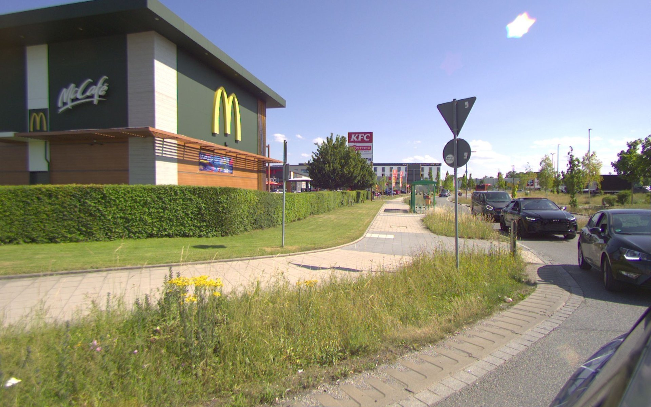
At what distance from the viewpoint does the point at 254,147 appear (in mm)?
26533

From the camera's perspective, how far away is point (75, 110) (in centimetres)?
1692

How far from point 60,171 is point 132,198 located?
10261 millimetres

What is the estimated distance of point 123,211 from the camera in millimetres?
10285

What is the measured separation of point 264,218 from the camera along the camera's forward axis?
14.1m

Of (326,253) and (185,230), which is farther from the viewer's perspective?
(185,230)

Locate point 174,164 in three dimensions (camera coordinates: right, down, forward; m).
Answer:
(-7.51, -1.74, 17.20)

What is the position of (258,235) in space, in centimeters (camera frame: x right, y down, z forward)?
(-224, 124, 1213)

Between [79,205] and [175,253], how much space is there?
410 cm

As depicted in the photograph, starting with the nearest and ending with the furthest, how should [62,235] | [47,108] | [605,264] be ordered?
[605,264] → [62,235] → [47,108]

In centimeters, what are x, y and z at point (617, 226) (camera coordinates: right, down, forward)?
(550, 49, 624)

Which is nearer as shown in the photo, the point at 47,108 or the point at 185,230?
the point at 185,230

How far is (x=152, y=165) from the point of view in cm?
1594

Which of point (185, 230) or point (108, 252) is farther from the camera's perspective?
point (185, 230)

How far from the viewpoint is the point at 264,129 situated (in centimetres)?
2825

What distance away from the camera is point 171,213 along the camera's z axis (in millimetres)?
10856

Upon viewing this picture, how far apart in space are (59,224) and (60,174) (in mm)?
9881

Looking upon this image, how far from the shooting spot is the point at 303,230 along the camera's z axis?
1400cm

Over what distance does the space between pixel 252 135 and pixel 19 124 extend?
13.6 meters

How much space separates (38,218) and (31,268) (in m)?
4.04

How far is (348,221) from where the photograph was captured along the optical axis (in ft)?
58.4

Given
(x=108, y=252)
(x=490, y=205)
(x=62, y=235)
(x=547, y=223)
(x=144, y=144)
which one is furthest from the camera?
(x=490, y=205)

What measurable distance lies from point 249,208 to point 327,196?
11.4 metres
